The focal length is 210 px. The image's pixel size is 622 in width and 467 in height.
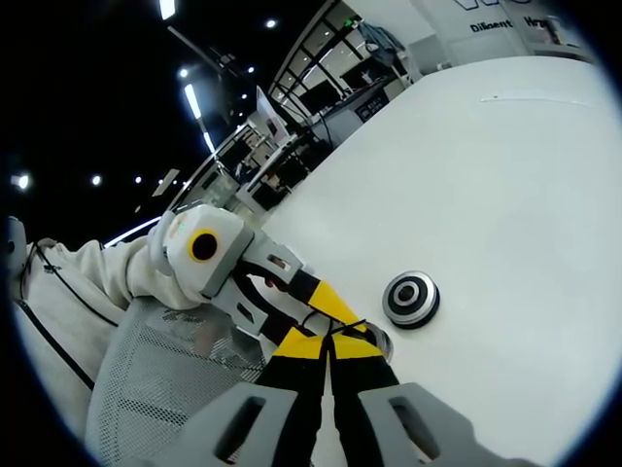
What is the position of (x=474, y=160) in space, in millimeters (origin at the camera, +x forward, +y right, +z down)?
(187, 187, -97)

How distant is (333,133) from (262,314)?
7.928 ft

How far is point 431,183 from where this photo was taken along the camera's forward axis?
0.721 ft

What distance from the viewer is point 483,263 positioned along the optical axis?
121 millimetres

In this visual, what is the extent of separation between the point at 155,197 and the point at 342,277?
223.40 inches

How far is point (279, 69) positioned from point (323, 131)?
2903 millimetres

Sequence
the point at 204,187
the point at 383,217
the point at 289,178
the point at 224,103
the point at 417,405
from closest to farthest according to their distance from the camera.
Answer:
the point at 417,405, the point at 383,217, the point at 224,103, the point at 289,178, the point at 204,187

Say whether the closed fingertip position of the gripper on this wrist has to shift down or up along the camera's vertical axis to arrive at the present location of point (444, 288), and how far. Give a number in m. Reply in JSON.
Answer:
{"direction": "up", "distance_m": 0.025}

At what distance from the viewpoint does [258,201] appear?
364.9 cm

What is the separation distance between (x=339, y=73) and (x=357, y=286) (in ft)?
13.891

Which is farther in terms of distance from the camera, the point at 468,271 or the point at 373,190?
the point at 373,190

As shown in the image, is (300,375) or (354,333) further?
(354,333)

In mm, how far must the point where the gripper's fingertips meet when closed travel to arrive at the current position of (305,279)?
47

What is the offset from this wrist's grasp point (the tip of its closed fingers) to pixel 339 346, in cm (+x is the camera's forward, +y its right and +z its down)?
(-3.4, 0.5, -0.9)

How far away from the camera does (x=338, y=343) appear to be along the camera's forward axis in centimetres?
9.4

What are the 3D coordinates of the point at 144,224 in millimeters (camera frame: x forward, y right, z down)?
(3721, -4422, -381)

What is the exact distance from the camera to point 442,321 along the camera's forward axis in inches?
4.68

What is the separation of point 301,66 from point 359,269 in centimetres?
480.5

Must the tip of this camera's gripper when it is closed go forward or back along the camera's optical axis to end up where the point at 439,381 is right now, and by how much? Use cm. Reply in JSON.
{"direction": "back", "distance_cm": 3.5}

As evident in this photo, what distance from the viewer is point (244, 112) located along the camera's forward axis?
4011mm

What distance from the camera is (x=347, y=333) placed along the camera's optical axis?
14.3 cm

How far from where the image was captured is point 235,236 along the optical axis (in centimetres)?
16.8

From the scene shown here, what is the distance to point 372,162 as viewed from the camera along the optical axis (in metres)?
0.371

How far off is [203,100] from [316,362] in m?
3.872

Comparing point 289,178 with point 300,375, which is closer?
point 300,375

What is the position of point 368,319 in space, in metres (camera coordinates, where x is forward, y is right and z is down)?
(0.165, 0.040, 0.069)

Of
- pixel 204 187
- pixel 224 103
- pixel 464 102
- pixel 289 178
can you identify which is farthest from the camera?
pixel 204 187
